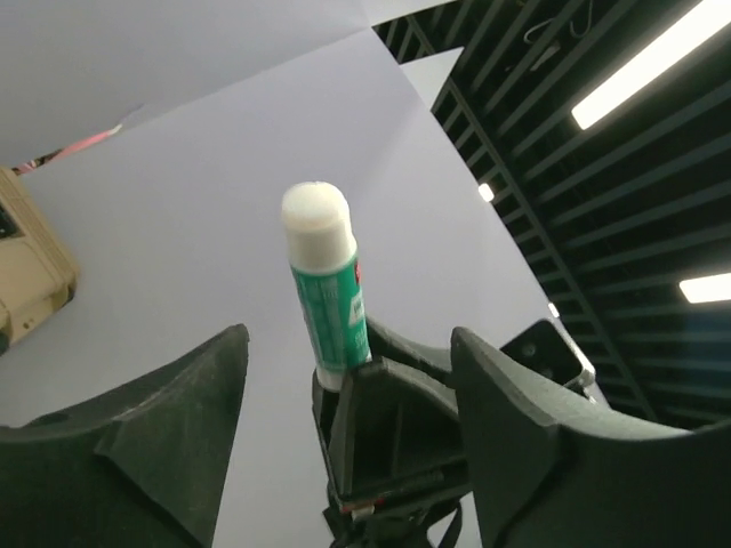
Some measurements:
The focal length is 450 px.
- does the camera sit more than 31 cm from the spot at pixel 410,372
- no
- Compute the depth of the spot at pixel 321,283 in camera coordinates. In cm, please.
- 12.4 cm
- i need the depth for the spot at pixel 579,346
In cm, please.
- 294.6 cm
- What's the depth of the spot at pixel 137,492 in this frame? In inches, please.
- 3.0 in
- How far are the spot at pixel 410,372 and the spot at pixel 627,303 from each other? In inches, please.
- 106.4 in
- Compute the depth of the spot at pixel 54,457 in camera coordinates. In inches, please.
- 2.2 in
